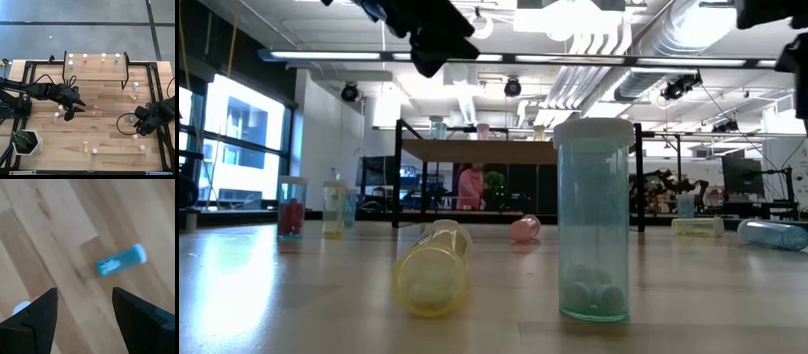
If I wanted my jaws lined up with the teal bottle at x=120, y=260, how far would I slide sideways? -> 56 millimeters to the right.
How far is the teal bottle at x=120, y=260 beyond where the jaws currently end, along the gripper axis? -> 111 millimeters.
